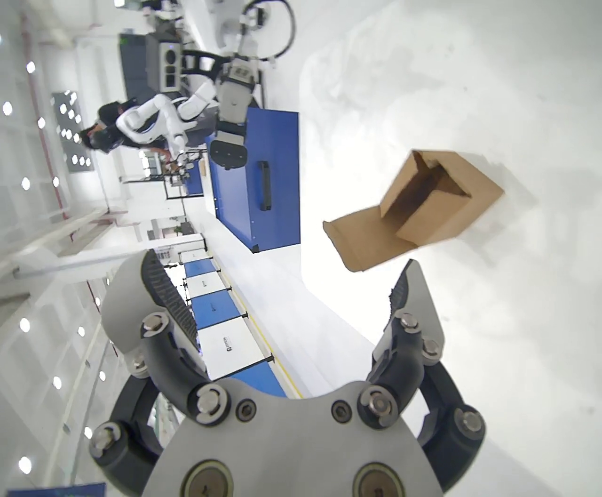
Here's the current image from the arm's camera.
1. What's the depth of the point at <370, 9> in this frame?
104.5 centimeters.
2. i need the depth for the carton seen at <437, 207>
22.3 centimeters.
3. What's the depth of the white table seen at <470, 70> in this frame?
24.1 centimeters.
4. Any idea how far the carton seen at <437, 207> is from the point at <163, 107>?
221.9 centimeters.
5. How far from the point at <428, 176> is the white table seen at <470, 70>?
13.2 centimeters.
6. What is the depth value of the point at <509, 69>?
20.8 centimeters.
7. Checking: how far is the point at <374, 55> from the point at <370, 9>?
118.9 centimeters.
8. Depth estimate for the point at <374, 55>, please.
34.4 centimeters.
